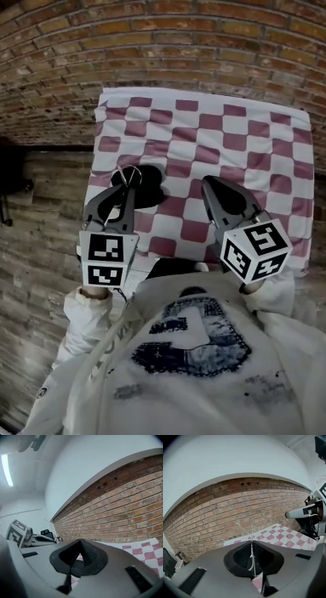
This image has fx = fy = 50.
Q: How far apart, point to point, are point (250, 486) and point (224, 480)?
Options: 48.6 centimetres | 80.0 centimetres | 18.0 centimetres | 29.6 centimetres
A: 29.6 centimetres
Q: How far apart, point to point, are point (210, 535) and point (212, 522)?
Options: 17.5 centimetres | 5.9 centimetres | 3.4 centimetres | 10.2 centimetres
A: 17.5 centimetres
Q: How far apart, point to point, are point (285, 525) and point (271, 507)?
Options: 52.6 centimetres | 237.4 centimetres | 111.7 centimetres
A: 52.6 centimetres
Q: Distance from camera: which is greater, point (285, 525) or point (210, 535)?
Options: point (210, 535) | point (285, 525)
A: point (285, 525)
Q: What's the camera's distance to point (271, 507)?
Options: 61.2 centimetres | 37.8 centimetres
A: 61.2 centimetres
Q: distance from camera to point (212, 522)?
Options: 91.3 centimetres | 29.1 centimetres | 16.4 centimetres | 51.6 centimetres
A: 51.6 centimetres
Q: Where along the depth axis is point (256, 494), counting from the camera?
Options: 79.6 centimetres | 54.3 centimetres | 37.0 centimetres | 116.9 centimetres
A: 54.3 centimetres
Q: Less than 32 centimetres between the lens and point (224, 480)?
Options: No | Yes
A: No
